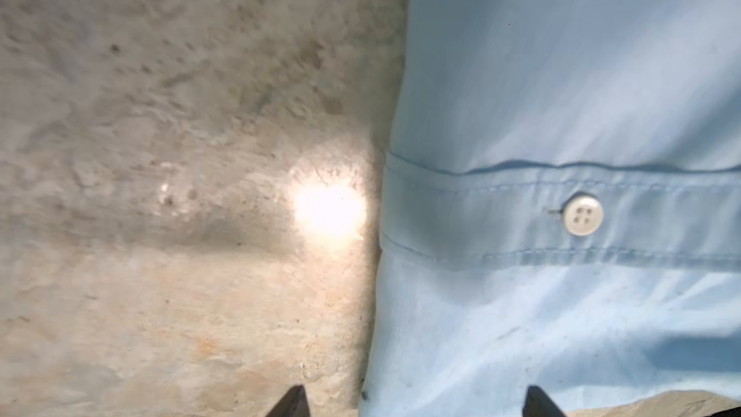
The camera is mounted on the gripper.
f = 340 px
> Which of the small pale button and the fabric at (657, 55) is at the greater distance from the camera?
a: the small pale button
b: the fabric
a
